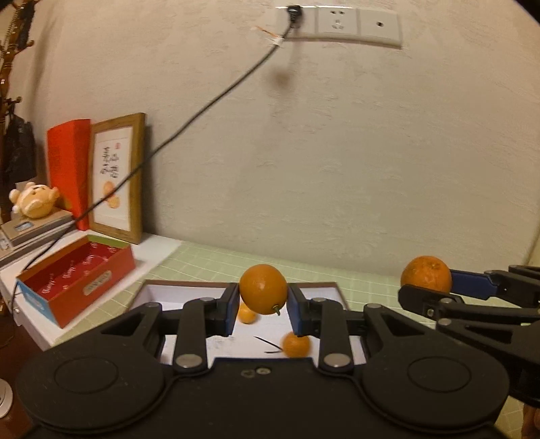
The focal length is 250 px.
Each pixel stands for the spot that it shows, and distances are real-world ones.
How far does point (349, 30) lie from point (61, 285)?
80.8 centimetres

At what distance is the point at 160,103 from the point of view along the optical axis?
554 millimetres

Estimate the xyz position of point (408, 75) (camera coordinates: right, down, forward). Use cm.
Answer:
(28.2, -30.4, 36.8)

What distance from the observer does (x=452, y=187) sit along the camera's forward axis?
414 mm

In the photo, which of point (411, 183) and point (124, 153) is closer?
point (411, 183)

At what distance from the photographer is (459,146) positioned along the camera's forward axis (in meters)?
0.380

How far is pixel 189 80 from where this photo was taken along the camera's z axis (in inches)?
20.05

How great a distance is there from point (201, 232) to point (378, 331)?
0.608 m

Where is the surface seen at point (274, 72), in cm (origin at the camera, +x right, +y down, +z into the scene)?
(1.8, -32.6, 45.2)

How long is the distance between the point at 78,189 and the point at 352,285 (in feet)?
2.706

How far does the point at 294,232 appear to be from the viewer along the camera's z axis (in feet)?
1.854

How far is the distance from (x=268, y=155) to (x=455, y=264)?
19.72 inches

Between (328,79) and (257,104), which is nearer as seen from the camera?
(328,79)

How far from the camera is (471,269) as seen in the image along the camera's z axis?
44.7 centimetres

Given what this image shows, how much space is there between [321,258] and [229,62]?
0.497 metres

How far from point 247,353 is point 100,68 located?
911mm

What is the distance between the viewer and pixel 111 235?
2.134ft

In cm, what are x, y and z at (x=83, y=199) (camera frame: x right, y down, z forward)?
(-59.3, -9.8, 65.7)

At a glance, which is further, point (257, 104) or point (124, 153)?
point (124, 153)

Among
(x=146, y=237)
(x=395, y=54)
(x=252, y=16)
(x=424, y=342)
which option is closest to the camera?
(x=424, y=342)

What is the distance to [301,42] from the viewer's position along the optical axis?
41.0cm

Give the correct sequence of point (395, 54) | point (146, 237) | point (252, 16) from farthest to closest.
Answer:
1. point (146, 237)
2. point (252, 16)
3. point (395, 54)

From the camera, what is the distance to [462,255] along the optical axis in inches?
17.61
